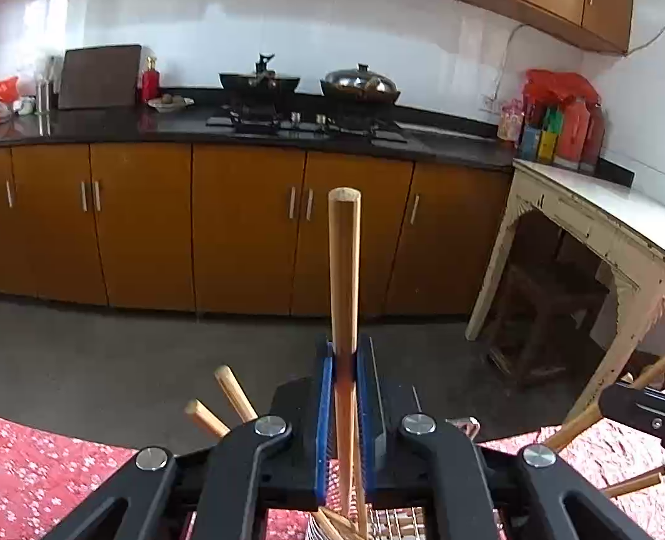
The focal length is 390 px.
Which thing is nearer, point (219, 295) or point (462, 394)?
point (462, 394)

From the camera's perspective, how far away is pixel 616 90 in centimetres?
146.0

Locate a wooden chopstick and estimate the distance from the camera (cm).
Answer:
(344, 272), 10.1 cm

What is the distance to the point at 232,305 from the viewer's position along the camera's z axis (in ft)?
4.89

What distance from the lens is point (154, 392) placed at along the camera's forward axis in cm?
113.9

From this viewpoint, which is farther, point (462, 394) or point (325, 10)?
point (325, 10)

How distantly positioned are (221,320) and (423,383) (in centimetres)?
83.0

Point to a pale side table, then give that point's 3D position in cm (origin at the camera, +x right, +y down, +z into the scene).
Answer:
(628, 235), at (74.9, -7.9, 76.5)

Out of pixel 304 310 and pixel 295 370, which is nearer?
pixel 295 370

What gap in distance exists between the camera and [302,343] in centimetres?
148.0

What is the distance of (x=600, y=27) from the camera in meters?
1.24

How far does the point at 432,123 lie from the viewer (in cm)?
177.0

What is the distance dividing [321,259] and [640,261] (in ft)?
3.50

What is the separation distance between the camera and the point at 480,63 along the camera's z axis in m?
1.65

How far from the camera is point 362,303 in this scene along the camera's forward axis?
1571mm

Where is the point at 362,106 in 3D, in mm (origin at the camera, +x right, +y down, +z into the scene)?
(112, -631, 1397)

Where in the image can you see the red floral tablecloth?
[3,484]

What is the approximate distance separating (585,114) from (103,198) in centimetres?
209.1

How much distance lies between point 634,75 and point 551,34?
52.0 centimetres

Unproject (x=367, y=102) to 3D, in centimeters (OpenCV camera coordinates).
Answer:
(13.1, -63.3, 136.5)
